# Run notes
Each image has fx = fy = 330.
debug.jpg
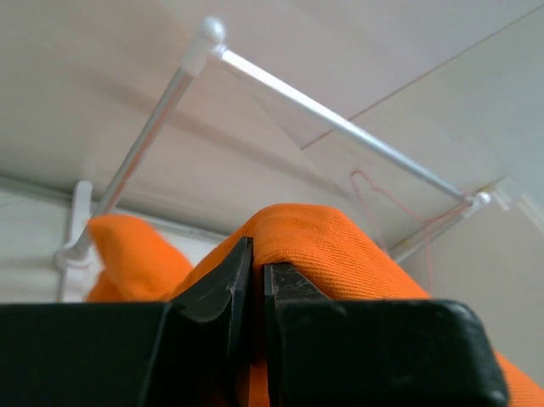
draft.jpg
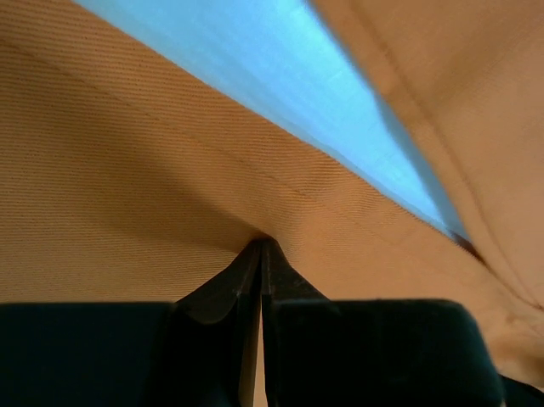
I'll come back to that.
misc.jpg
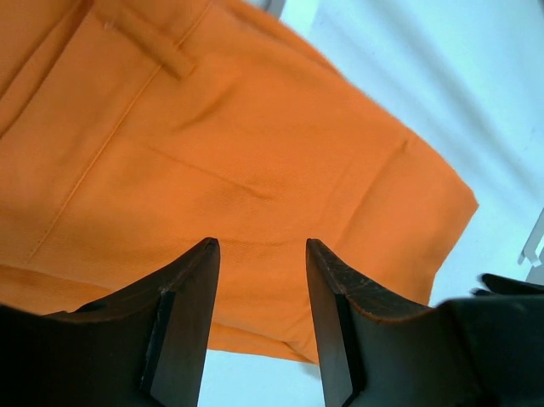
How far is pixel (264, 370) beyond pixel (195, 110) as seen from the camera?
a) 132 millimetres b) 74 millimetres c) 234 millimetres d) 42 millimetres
a
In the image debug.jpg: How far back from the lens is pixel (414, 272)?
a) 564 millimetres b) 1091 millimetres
b
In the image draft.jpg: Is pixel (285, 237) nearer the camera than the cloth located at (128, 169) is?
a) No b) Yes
a
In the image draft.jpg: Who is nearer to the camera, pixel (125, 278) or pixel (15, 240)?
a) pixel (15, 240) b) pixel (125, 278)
a
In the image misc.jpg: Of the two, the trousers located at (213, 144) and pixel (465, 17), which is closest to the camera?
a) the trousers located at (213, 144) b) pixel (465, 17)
a
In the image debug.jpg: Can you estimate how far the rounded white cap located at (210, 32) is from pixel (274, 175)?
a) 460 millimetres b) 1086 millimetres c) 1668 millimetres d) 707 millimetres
a
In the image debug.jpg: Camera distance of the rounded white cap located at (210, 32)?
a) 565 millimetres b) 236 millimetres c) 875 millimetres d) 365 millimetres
d
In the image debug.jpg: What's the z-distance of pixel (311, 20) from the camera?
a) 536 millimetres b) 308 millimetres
a
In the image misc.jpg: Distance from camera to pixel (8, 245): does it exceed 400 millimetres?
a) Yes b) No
b
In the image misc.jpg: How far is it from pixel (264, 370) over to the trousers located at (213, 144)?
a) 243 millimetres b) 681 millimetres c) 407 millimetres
a
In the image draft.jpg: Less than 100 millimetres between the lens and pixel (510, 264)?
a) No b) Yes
a
